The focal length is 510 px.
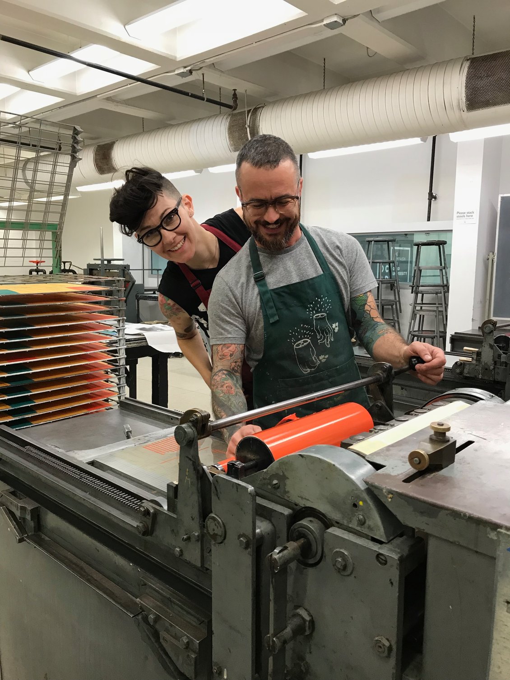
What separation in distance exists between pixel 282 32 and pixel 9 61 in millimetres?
2449

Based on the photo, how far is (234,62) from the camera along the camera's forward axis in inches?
180

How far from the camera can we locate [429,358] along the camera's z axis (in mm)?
1213

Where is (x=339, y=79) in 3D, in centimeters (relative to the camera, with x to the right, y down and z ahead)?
(94, -288, 570)

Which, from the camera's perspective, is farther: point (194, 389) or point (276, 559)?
point (194, 389)

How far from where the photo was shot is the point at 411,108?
3744 millimetres

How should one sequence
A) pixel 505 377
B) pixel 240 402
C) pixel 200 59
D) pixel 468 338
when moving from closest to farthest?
pixel 240 402 → pixel 505 377 → pixel 468 338 → pixel 200 59

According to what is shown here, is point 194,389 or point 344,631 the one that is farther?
point 194,389

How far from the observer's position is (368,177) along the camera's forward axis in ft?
21.2

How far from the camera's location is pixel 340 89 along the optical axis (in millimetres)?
4094

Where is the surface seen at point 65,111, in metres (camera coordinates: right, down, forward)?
(-1.99, -2.39, 5.39)

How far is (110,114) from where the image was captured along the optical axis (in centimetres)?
730

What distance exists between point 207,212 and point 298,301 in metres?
7.39

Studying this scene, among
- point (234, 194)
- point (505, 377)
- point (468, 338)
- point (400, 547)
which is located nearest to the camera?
point (400, 547)

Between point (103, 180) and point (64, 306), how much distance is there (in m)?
5.77

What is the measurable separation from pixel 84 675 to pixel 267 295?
3.00ft

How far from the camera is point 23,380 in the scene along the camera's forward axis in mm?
1369

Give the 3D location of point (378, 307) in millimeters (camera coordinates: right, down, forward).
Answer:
(1475, -390, 6129)

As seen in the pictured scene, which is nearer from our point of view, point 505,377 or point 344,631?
point 344,631

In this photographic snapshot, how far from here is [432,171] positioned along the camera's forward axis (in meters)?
5.91

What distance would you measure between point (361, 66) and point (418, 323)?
2.88 m

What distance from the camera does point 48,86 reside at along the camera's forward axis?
434 cm

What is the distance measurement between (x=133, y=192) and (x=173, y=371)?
488 cm
